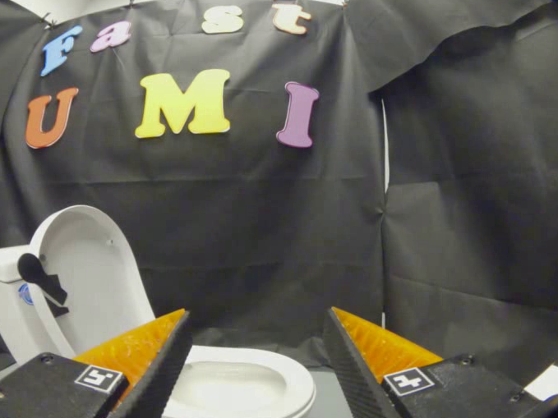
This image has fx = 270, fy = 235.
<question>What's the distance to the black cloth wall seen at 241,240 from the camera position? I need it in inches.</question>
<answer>I'd estimate 42.0 inches.</answer>
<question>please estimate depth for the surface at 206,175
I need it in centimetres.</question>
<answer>That's 101.2 centimetres.</answer>
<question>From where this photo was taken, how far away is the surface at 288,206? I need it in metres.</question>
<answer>Approximately 1.075 metres.</answer>
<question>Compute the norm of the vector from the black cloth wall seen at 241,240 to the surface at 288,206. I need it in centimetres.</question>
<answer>Roughly 24.7 centimetres in a straight line.</answer>
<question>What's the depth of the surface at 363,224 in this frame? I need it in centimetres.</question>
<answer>About 104.9 centimetres.</answer>
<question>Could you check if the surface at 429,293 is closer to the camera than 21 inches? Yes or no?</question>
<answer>No.</answer>
